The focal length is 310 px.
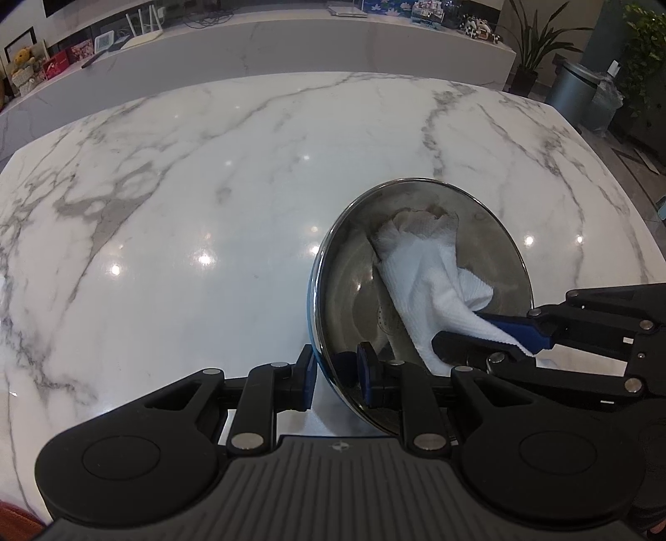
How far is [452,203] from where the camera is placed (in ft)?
0.505

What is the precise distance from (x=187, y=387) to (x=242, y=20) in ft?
4.686

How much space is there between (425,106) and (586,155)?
32.4 centimetres

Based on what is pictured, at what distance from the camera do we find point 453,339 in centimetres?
14.5

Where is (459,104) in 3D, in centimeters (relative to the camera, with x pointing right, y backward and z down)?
(18.2, -39.3, -26.2)

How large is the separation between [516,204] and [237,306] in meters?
0.291

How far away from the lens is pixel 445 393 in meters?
0.092

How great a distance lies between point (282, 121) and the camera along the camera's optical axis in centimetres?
32.5

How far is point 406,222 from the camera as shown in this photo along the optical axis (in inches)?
6.26

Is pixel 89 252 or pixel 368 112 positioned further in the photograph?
pixel 368 112

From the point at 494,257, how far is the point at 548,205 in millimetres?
219

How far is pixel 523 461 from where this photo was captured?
45 millimetres

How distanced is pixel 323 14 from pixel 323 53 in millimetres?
202

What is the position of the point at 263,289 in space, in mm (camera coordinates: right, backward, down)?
(-54, -217, 9)

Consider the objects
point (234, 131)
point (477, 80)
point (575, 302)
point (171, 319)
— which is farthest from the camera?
point (477, 80)

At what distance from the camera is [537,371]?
0.095 m

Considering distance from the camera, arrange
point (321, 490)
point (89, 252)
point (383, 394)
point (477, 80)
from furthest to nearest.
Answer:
point (477, 80)
point (89, 252)
point (383, 394)
point (321, 490)

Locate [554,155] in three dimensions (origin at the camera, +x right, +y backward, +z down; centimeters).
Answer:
(32.7, -36.2, -18.5)

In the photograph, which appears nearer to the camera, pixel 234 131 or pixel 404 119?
pixel 234 131

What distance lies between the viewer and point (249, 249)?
23.3 centimetres

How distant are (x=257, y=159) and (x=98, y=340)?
0.729 feet

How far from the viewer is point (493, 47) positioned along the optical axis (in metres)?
1.040

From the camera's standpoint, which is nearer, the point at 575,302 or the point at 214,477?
the point at 214,477
